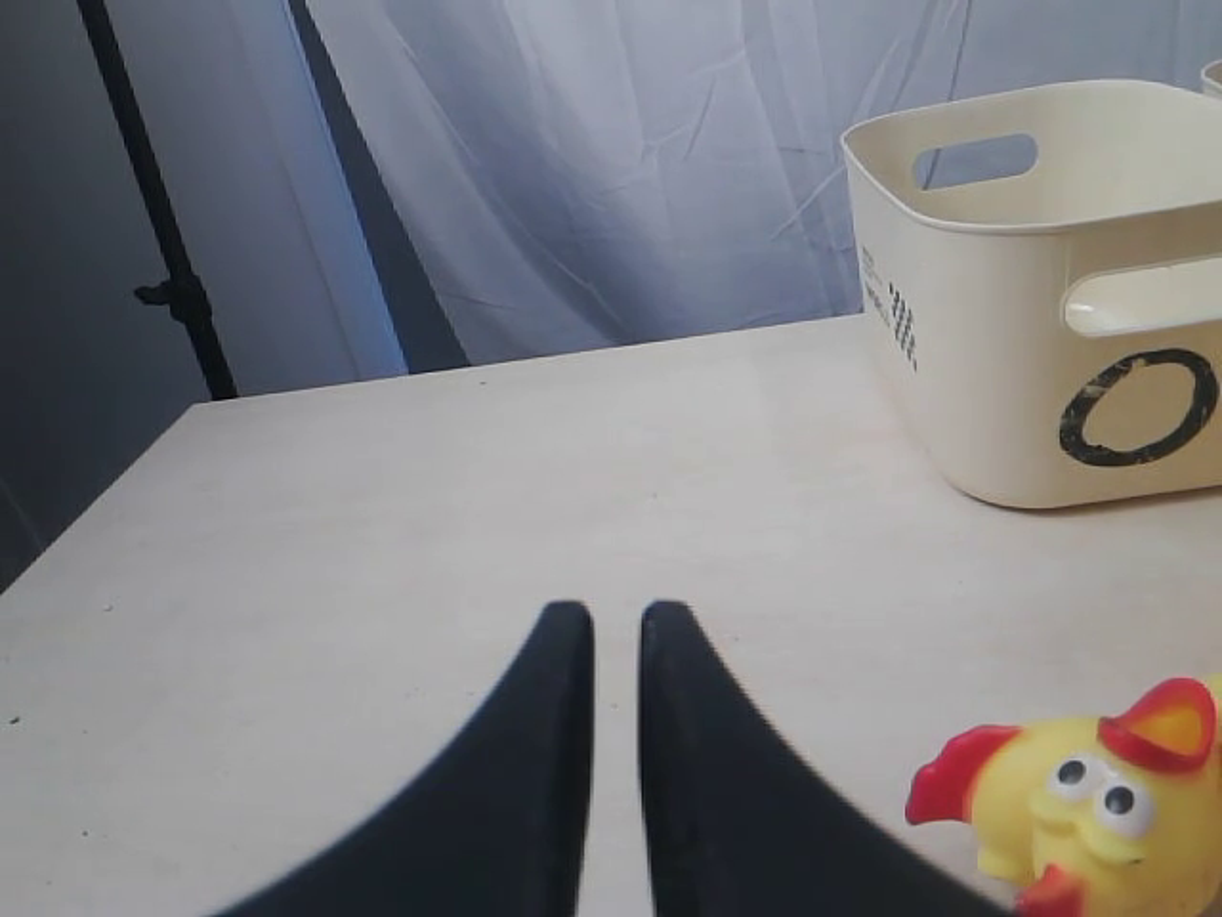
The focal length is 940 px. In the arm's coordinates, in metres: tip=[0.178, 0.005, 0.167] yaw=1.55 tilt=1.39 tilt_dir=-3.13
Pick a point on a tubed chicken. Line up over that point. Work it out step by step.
Tubed chicken: pixel (1093, 812)
Where the gripper would land: below the picture
Offset right in the picture ≈ 0.098 m
Offset up in the picture ≈ 0.062 m
Picture right, in the arm's axes = (cos(yaw), sin(yaw)) = (cos(1.55), sin(1.55)) = (0.021, 1.000)
Picture up, in the arm's axes = (-sin(yaw), cos(yaw)) = (-1.000, 0.021)
Move = offset right × picture right + offset up × picture up = 0.098 × (0.021, 1.000) + 0.062 × (-1.000, 0.021) = (-0.060, 0.099) m
Goal = tip + move = (0.178, 0.005) + (-0.060, 0.099) = (0.118, 0.104) m
Distance to move = √((-0.060)² + 0.099²) = 0.116 m
Lined up before moving (within 0.02 m)? 0.116 ≥ 0.02, so no
